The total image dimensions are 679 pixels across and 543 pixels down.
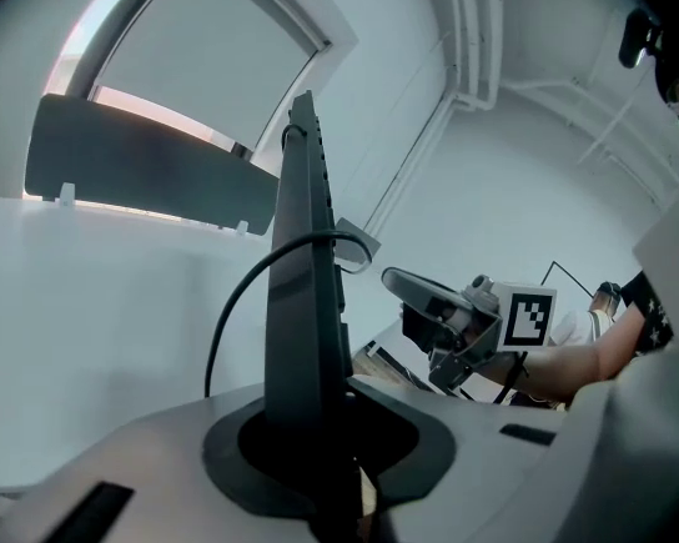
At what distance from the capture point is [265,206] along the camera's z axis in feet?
2.188

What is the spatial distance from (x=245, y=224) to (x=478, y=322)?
0.718m

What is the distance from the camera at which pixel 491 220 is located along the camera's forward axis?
4.799 ft

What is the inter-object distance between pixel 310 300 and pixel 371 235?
1589mm

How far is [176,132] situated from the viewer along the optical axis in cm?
31.3

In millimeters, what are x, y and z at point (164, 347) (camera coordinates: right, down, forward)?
(-204, 87, 157)

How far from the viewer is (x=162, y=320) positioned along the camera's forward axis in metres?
0.183

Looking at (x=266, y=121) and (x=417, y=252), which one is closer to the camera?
(x=266, y=121)

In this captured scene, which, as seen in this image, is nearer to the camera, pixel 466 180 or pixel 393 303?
pixel 393 303

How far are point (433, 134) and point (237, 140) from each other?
1734 millimetres

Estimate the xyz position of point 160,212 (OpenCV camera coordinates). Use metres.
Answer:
(-0.493, -0.175, 0.387)

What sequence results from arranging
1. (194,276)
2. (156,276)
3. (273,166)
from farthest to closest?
1. (273,166)
2. (194,276)
3. (156,276)

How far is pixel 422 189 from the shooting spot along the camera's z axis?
1.693 m

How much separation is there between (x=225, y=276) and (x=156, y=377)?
264mm

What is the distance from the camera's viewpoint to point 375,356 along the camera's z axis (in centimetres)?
192.9

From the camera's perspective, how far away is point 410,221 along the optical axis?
1746mm

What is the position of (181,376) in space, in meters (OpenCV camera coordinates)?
(-0.170, 0.112, 0.146)

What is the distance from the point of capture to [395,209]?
5.516ft

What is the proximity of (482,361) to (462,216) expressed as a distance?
1.816 m

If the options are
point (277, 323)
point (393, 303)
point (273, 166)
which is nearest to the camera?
point (277, 323)

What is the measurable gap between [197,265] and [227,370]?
25.5cm

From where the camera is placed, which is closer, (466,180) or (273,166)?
(273,166)

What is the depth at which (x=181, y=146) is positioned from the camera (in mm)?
343
